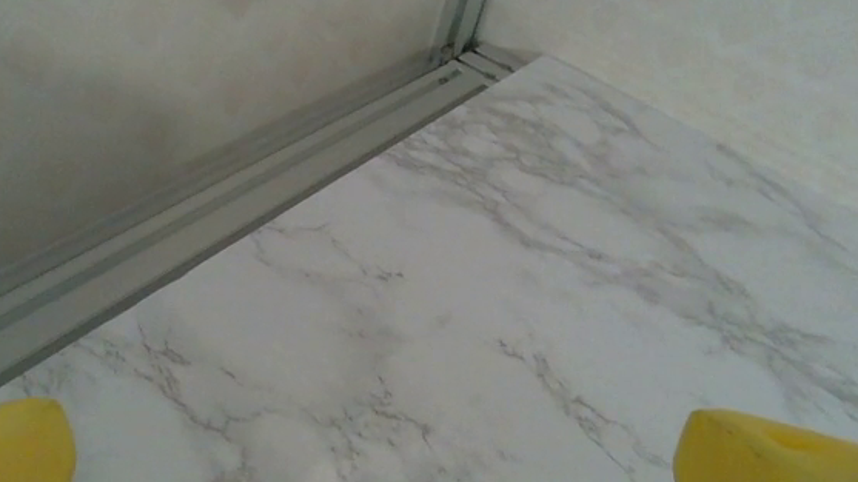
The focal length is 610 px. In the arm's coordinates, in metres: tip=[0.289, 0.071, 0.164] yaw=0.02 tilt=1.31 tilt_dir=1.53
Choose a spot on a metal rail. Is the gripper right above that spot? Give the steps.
Metal rail: at (187, 230)
Where the gripper would land: below the image
Gap right in the image ~ -0.077 m
Gap up in the image ~ 0.200 m
Image right, in the arm's axes = (cos(yaw), sin(yaw)) = (cos(0.02), sin(0.02)) = (1.000, 0.020)
Image up, in the arm's axes = (-sin(yaw), cos(yaw)) = (-0.020, 1.000)
Move = gap right * image right + gap up * image up = -0.077 * (1.000, 0.020) + 0.200 * (-0.020, 1.000) = (-0.081, 0.198) m
New position = tip + move = (0.289, 0.071) + (-0.081, 0.198) = (0.208, 0.269) m
Length of the move = sqrt((-0.081)**2 + 0.198**2) = 0.214 m
Lined up (within 0.02 m)? 0.214 >= 0.02, so no
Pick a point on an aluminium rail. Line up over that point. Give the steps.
Aluminium rail: at (262, 190)
Where the gripper would land: below the image
Gap right in the image ~ -0.041 m
Gap up in the image ~ 0.243 m
Image right, in the arm's axes = (cos(yaw), sin(yaw)) = (cos(0.02), sin(0.02)) = (1.000, 0.020)
Image up, in the arm's axes = (-sin(yaw), cos(yaw)) = (-0.020, 1.000)
Move = gap right * image right + gap up * image up = -0.041 * (1.000, 0.020) + 0.243 * (-0.020, 1.000) = (-0.046, 0.242) m
New position = tip + move = (0.289, 0.071) + (-0.046, 0.242) = (0.243, 0.313) m
Length of the move = sqrt((-0.046)**2 + 0.242**2) = 0.246 m
Lined up before moving (within 0.02 m)? 0.246 >= 0.02, so no
